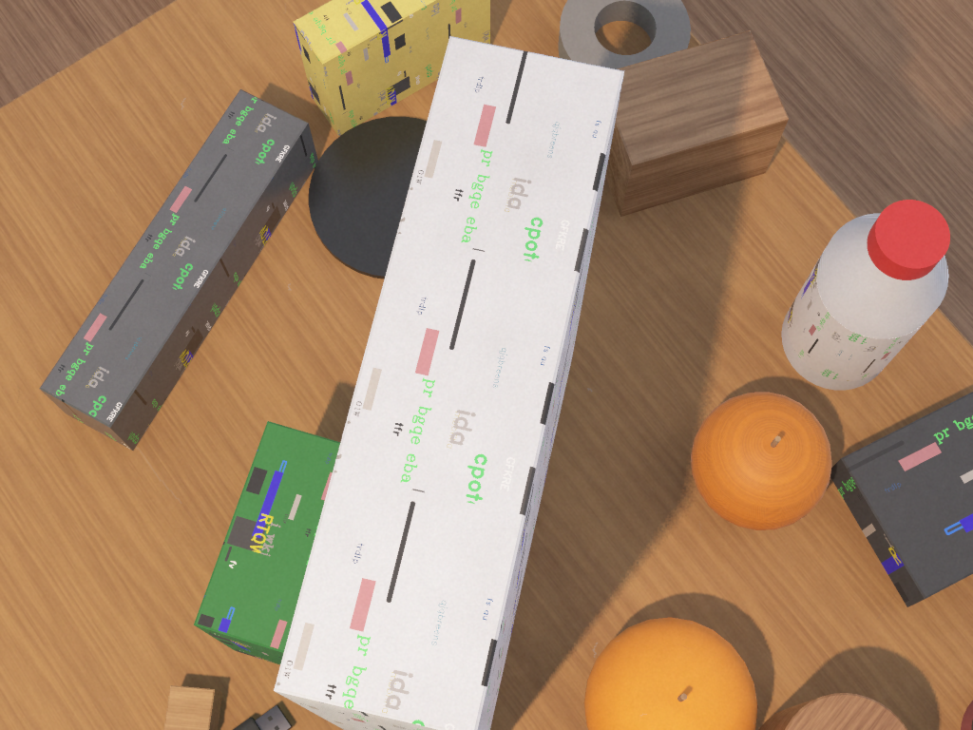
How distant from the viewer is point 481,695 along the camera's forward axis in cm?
35.4

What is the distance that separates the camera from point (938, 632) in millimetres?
631

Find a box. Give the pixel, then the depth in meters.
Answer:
(380, 50), 0.660 meters

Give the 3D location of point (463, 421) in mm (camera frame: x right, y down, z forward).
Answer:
(-6, 15, 376)

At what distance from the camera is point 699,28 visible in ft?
5.446

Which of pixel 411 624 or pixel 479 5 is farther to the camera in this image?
pixel 479 5

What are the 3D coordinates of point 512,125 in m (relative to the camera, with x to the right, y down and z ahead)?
(0.008, -0.070, 0.404)

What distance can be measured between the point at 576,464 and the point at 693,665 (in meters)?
0.127

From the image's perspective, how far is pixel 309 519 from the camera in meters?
0.553

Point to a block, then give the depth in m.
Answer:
(693, 124), 0.645 m

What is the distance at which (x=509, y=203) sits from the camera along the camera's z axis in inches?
15.60

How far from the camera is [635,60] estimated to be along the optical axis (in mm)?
701

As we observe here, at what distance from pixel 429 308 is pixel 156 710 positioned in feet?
1.049

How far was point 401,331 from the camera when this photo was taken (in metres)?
0.384

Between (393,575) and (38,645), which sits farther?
(38,645)

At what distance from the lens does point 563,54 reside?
0.709 metres

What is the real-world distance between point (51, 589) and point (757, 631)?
1.070ft

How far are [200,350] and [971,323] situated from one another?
43.57 inches

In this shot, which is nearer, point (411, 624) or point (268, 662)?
point (411, 624)
